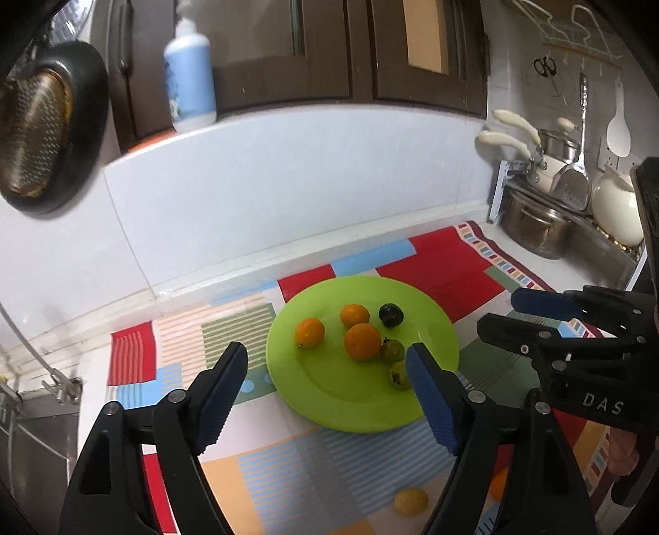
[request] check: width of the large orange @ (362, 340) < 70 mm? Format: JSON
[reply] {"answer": true}
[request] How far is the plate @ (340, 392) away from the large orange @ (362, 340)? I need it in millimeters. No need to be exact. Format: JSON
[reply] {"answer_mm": 59}
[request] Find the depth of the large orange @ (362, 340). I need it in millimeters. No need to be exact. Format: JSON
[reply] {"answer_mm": 255}
